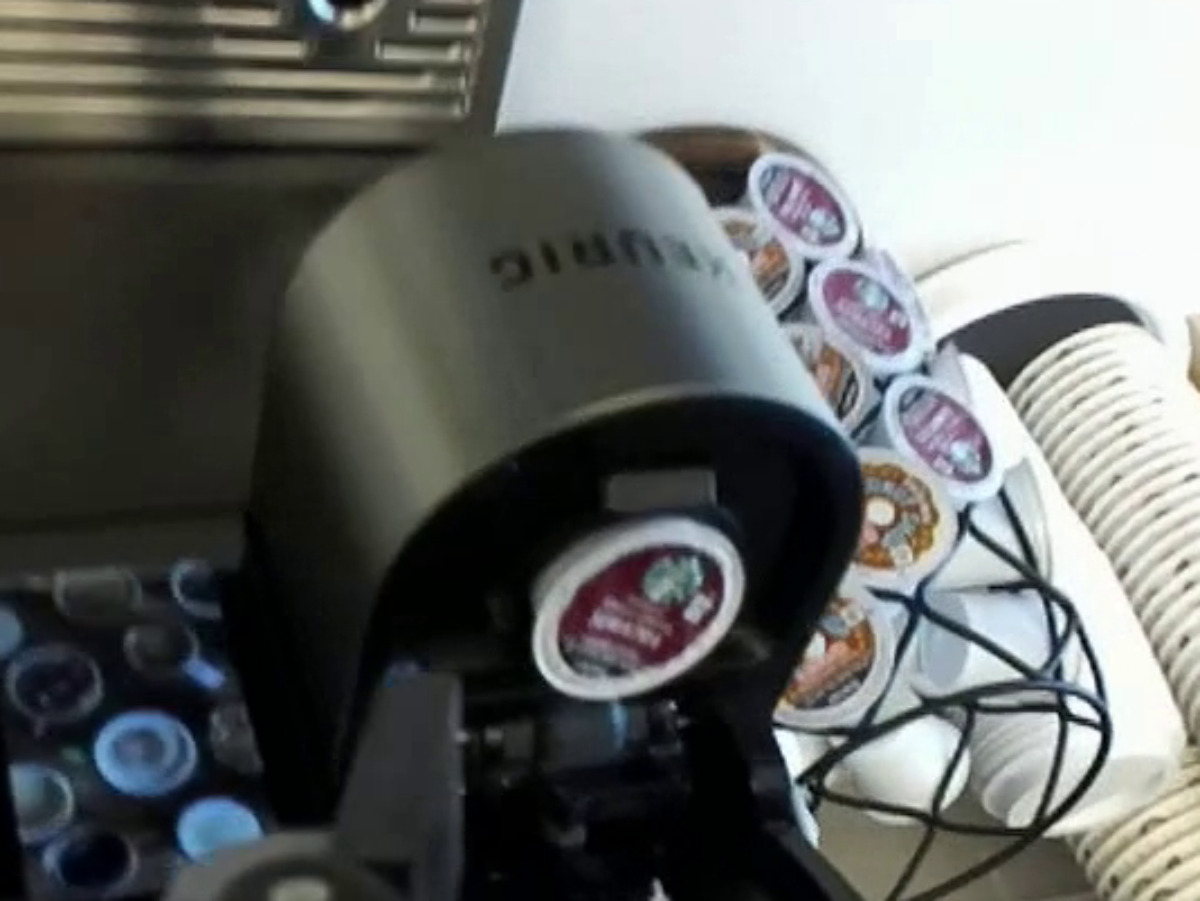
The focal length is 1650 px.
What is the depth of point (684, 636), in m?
0.38
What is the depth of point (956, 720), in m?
0.62
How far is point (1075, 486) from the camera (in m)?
0.78
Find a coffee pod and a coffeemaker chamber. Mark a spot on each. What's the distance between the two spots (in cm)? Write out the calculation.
Coffee pod: pixel (639, 607), depth ≈ 36.4 cm
Coffeemaker chamber: pixel (787, 540), depth ≈ 39.1 cm
Difference in the image plane ≈ 3.9 cm
Depth difference = 39.1 − 36.4 = 2.7 cm
Total distance = √(difference in the image plane² + depth difference²) = √(3.9² + 2.7²) = 4.7 cm
